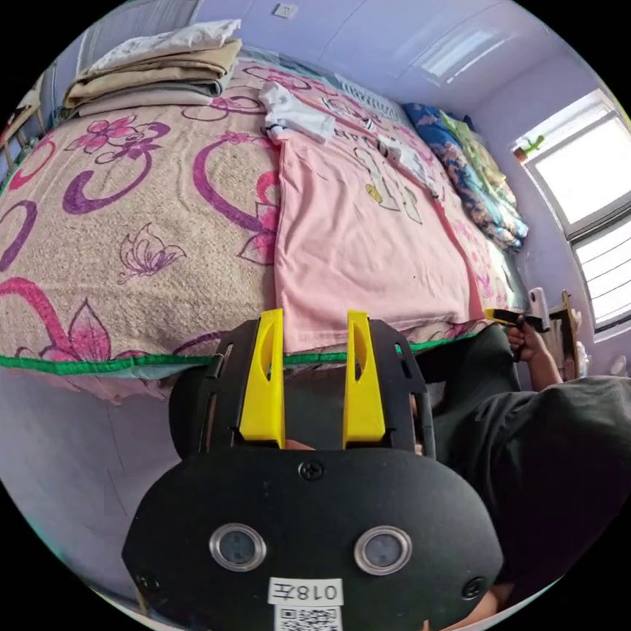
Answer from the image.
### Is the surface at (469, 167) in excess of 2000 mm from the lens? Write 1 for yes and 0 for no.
0

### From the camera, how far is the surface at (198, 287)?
18.1 cm.

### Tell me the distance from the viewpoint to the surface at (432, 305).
36.4 cm.

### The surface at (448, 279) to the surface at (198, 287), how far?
49.9 cm.

